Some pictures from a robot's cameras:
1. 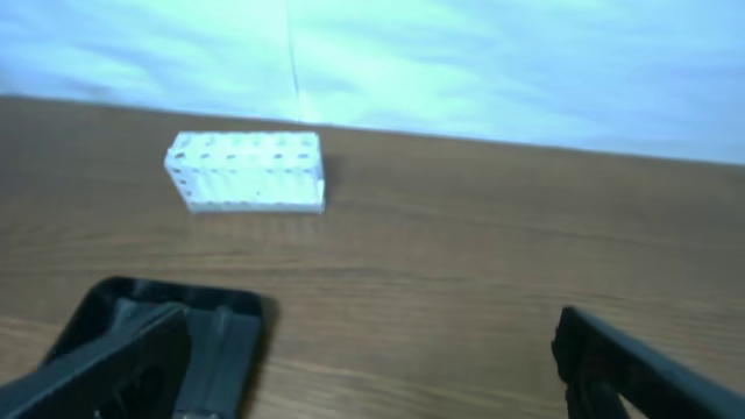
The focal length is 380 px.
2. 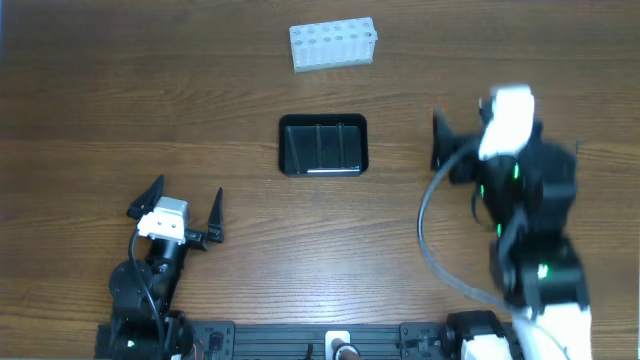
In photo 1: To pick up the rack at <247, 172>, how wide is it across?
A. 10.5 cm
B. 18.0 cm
A. 10.5 cm
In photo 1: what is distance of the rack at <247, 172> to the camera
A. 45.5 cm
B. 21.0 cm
A. 45.5 cm
